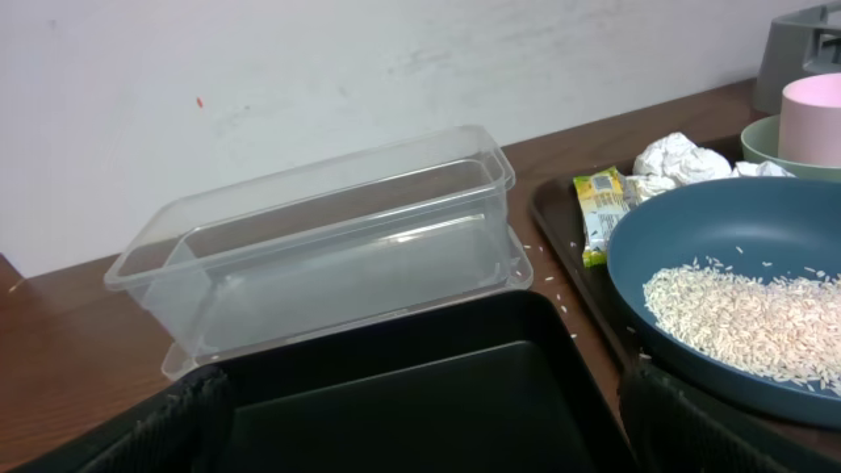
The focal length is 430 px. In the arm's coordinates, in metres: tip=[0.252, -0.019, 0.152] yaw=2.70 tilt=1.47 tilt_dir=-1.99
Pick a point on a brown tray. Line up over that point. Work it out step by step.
Brown tray: pixel (553, 205)
Going straight down, the gripper lands: below the image
Error right in the image ≈ 0.109 m
Error up in the image ≈ 0.343 m
Image right, in the arm's axes = (cos(yaw), sin(yaw)) = (cos(2.70), sin(2.70)) = (-0.904, 0.427)
Image up, in the arm's axes = (-sin(yaw), cos(yaw)) = (-0.427, -0.904)
Move = error right × image right + error up × image up = 0.109 × (-0.904, 0.427) + 0.343 × (-0.427, -0.904) = (-0.245, -0.264) m
New position = tip + move = (0.252, -0.019) + (-0.245, -0.264) = (0.007, -0.283) m
Length of the move = √((-0.245)² + (-0.264)²) = 0.360 m
Lined up already (within 0.02 m)? 0.360 ≥ 0.02, so no
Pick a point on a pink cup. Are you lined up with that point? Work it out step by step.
Pink cup: pixel (810, 117)
Going straight down, the gripper lands: below the image
Error right in the image ≈ 0.284 m
Error up in the image ≈ 0.258 m
Image right, in the arm's axes = (cos(yaw), sin(yaw)) = (cos(2.70), sin(2.70)) = (-0.904, 0.427)
Image up, in the arm's axes = (-sin(yaw), cos(yaw)) = (-0.427, -0.904)
Move = error right × image right + error up × image up = 0.284 × (-0.904, 0.427) + 0.258 × (-0.427, -0.904) = (-0.367, -0.112) m
New position = tip + move = (0.252, -0.019) + (-0.367, -0.112) = (-0.115, -0.131) m
Length of the move = √((-0.367)² + (-0.112)²) = 0.384 m
Lined up (within 0.02 m)? 0.384 ≥ 0.02, so no
